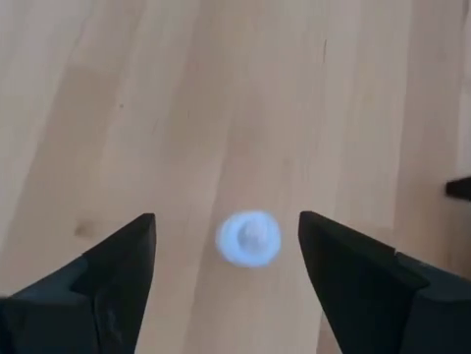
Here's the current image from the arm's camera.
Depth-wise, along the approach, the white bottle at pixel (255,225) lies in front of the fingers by 4.5 in.
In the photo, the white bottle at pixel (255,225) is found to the right of the gripper.
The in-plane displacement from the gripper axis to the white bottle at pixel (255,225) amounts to 1.2 in to the right and 2.5 in down.
